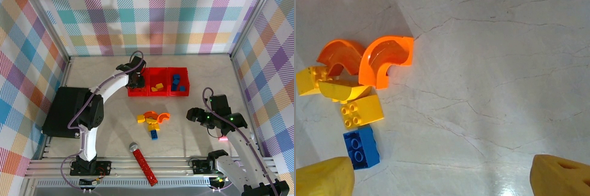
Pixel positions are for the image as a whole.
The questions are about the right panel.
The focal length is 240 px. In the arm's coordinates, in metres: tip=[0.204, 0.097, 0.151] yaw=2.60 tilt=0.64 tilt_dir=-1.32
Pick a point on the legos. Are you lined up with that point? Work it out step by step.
Legos: pixel (362, 109)
Where the gripper would land if lowered vertically: (513, 112)
Offset right in the image ≈ -0.176 m
Offset up in the image ≈ -0.004 m
Image right, in the arm's axes = (cos(yaw), sin(yaw)) = (cos(2.60), sin(2.60)) = (-0.857, 0.516)
Image up, in the arm's axes = (-sin(yaw), cos(yaw)) = (-0.516, -0.857)
Move = offset right × image right + offset up × image up = -0.176 × (-0.857, 0.516) + (-0.004) × (-0.516, -0.857) = (0.153, -0.087) m
Goal = tip + move = (0.204, 0.097) + (0.153, -0.087) = (0.357, 0.010) m
Length of the move = √(0.153² + (-0.087)²) = 0.176 m
Lined up (within 0.02 m)? 0.176 ≥ 0.02, so no
